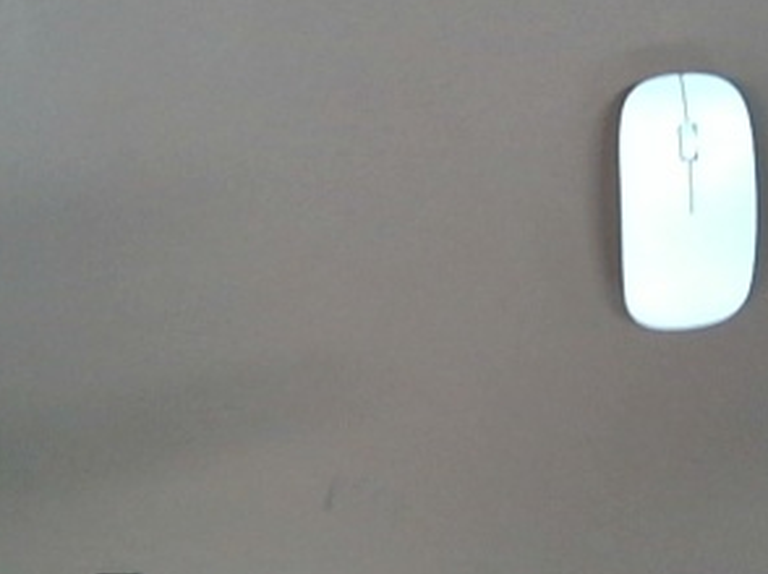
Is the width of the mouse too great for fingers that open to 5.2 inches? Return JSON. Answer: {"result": false}
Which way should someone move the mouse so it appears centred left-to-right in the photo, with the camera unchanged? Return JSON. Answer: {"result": "left"}
